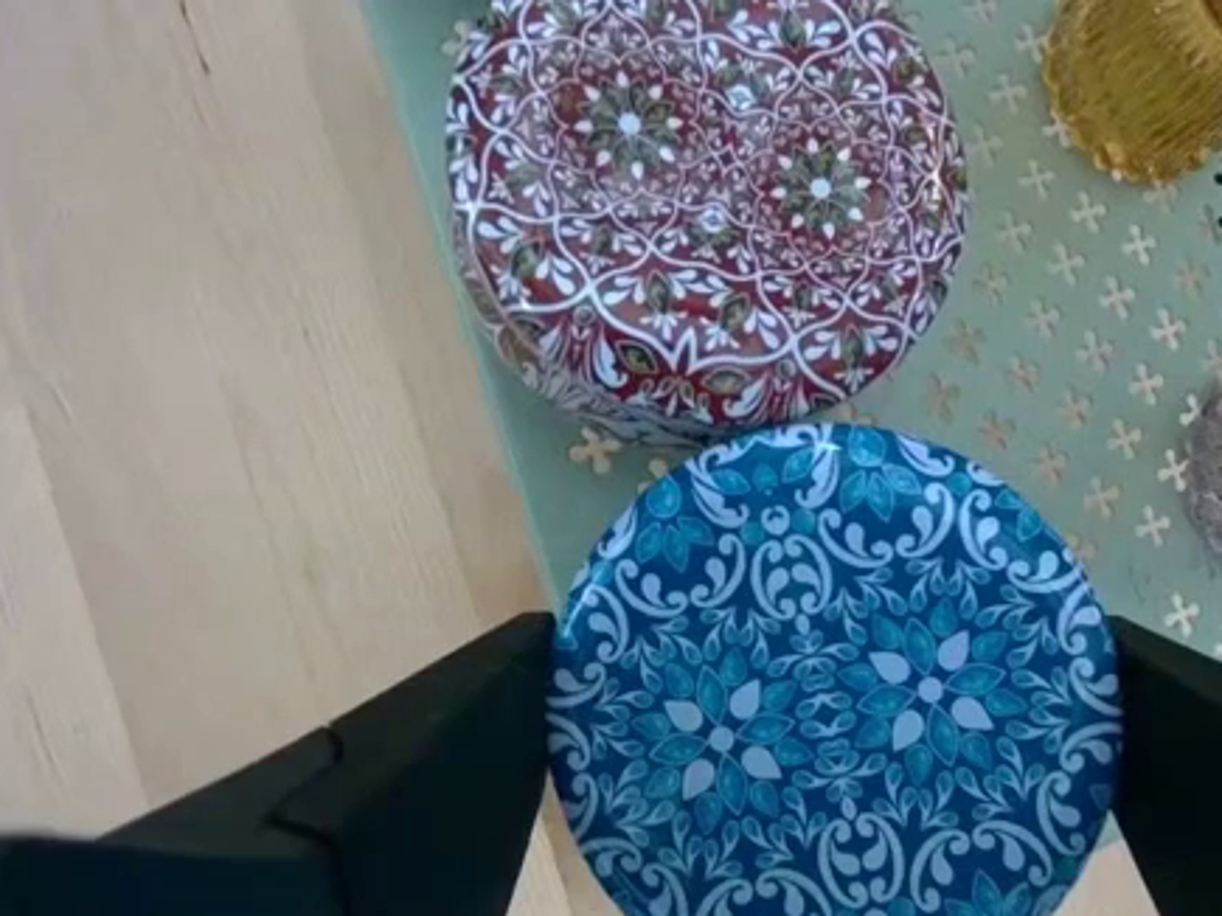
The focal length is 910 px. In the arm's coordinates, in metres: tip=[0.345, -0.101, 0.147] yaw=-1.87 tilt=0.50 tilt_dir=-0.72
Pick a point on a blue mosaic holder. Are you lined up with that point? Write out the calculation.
Blue mosaic holder: at (832, 717)
Where the gripper would land: (833, 658)
Error right in the image ≈ -0.005 m
Error up in the image ≈ -0.005 m
Image right, in the arm's axes = (cos(yaw), sin(yaw)) = (cos(-1.87), sin(-1.87)) = (-0.295, -0.956)
Image up, in the arm's axes = (-sin(yaw), cos(yaw)) = (0.956, -0.295)
Move = error right · image right + error up · image up = -0.005 · (-0.295, -0.956) + (-0.005) · (0.956, -0.295) = (-0.003, 0.006) m
New position = tip + move = (0.345, -0.101) + (-0.003, 0.006) = (0.342, -0.095) m
Distance to move = √((-0.003)² + 0.006²) = 0.007 m
Lined up (within 0.02 m)? 0.007 < 0.02, so yes
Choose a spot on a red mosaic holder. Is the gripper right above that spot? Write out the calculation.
Red mosaic holder: at (706, 200)
Where the gripper would land: (833, 658)
Error right in the image ≈ -0.018 m
Error up in the image ≈ 0.050 m
Image right, in the arm's axes = (cos(yaw), sin(yaw)) = (cos(-1.87), sin(-1.87)) = (-0.295, -0.956)
Image up, in the arm's axes = (-sin(yaw), cos(yaw)) = (0.956, -0.295)
Move = error right · image right + error up · image up = -0.018 · (-0.295, -0.956) + 0.050 · (0.956, -0.295) = (0.053, 0.002) m
New position = tip + move = (0.345, -0.101) + (0.053, 0.002) = (0.398, -0.099) m
Distance to move = √(0.053² + 0.002²) = 0.053 m
Lined up (within 0.02 m)? 0.053 ≥ 0.02, so no
